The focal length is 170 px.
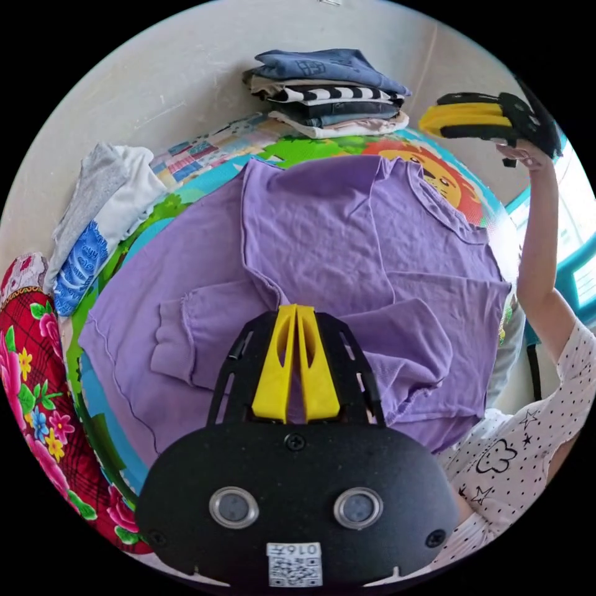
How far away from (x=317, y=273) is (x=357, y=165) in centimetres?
24.2

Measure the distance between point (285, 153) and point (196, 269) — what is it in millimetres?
396

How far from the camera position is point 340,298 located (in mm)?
239

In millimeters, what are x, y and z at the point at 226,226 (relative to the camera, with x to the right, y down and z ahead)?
(-132, -137, 276)

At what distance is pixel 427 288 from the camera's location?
0.808ft

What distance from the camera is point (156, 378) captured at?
0.20 metres

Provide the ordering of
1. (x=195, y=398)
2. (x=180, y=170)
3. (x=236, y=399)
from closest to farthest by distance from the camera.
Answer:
1. (x=236, y=399)
2. (x=195, y=398)
3. (x=180, y=170)

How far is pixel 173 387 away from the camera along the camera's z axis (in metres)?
0.20

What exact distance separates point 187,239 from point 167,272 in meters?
0.07

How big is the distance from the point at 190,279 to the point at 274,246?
14.5cm

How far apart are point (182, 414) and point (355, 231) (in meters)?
0.39

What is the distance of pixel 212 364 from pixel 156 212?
0.40 m

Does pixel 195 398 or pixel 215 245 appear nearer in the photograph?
pixel 195 398

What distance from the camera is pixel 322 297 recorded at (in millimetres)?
240

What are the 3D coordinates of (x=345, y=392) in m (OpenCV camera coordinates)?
(0.018, 0.037, 0.067)

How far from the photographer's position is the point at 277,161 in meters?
0.36

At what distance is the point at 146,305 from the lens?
22.9cm

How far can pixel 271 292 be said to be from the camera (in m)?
0.23

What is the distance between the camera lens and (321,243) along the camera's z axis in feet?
0.86

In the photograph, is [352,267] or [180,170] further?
[180,170]

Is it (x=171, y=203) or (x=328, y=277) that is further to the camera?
(x=171, y=203)

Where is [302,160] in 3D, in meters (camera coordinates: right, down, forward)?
(0.002, -0.368, 0.363)

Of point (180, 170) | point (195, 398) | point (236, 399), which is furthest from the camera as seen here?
point (180, 170)
